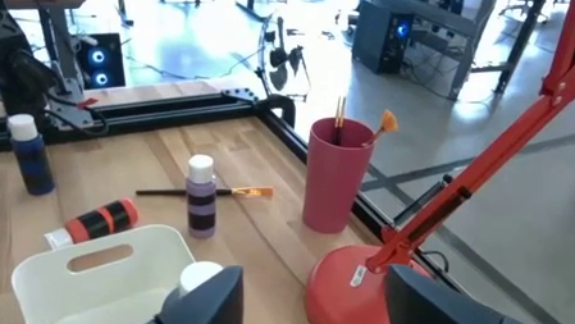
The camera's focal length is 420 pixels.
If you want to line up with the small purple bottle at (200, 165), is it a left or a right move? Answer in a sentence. The side of the gripper that the small purple bottle at (200, 165) is on is the left.
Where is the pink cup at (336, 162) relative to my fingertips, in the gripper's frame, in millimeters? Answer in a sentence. The hand-frame displacement from the fingertips to the pink cup at (336, 162) is 46 mm to the right, 54 mm down and 364 mm forward.
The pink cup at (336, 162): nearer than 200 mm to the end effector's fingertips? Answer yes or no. No.
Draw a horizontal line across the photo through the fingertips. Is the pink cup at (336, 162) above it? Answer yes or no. Yes.
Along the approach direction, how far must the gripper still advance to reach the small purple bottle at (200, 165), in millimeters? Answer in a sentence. The gripper's remaining advance to be level with the small purple bottle at (200, 165) is 341 mm.
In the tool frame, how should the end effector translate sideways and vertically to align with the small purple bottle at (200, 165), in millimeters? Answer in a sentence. In the end effector's frame, pointing the fingers straight at the small purple bottle at (200, 165) calls for a shift of 102 mm to the left and 52 mm down.
